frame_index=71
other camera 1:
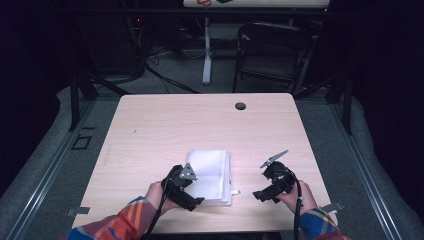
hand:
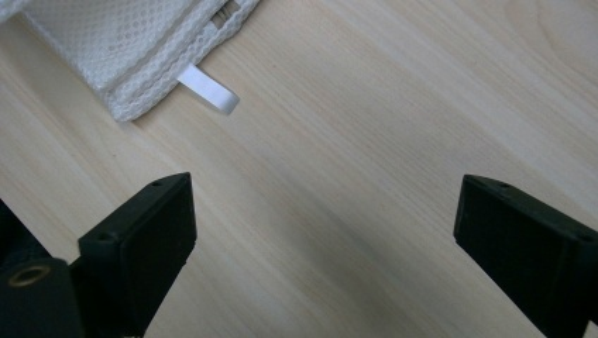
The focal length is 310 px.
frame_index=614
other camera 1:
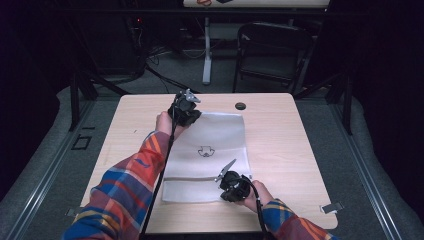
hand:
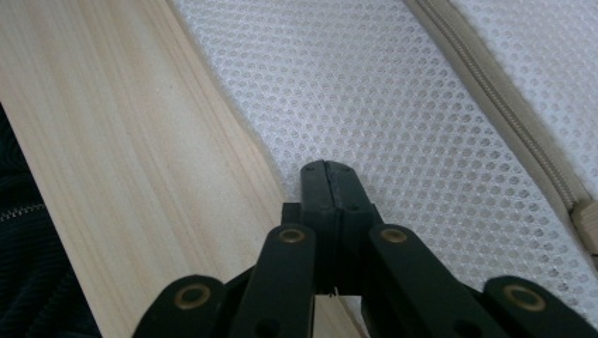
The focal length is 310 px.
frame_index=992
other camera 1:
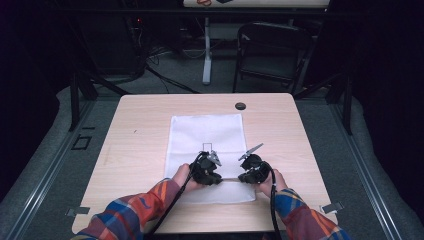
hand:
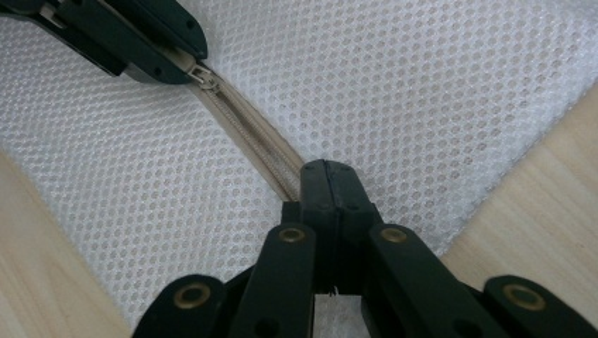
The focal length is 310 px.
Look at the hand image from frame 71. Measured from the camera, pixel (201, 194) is 15.3cm away.
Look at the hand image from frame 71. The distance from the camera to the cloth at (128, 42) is 15.3cm.
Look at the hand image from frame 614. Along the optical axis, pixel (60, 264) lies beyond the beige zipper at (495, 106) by 4.4cm.
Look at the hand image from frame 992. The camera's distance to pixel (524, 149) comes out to 10.4cm.
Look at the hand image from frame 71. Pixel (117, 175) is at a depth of 15.9cm.
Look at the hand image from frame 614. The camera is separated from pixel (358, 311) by 10.7cm.
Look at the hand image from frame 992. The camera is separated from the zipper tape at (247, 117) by 12.0cm.
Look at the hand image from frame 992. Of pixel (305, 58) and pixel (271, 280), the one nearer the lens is pixel (271, 280).
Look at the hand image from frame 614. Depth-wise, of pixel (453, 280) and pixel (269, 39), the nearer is pixel (453, 280).
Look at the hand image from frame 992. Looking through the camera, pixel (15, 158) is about 13.2cm away.
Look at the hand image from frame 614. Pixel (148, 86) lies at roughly 12.3cm from the camera.
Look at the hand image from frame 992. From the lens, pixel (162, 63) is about 10.1cm away.
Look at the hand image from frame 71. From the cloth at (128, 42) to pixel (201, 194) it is 8.5cm.
